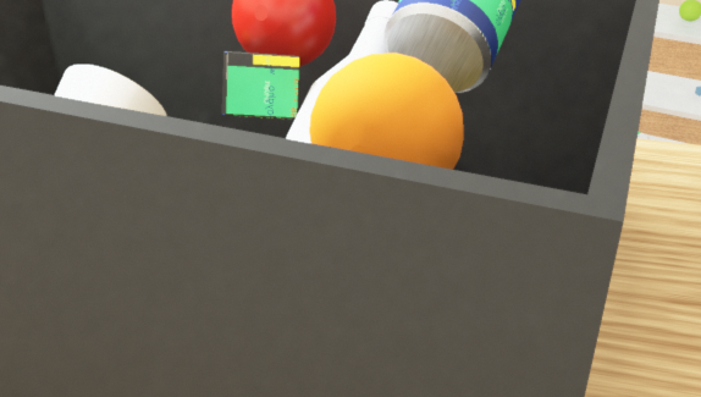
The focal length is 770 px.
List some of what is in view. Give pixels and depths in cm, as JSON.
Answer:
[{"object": "box", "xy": [260, 84], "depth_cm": 49.0}]

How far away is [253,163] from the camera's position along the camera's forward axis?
293mm

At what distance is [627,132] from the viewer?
302mm

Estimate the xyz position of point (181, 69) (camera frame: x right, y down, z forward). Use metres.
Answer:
(-0.168, -0.129, 0.772)

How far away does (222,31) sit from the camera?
0.731 m

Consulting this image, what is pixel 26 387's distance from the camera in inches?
17.02

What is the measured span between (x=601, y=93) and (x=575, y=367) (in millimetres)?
391

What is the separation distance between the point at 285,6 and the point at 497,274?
1.186 ft

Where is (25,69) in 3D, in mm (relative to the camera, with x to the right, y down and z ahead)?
(-329, -131, 792)

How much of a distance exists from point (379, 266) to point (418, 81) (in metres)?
0.127

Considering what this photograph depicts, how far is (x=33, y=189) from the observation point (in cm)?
34.7

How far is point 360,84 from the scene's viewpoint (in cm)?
38.5

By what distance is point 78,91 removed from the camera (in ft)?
1.735

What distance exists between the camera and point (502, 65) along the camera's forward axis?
0.644 meters
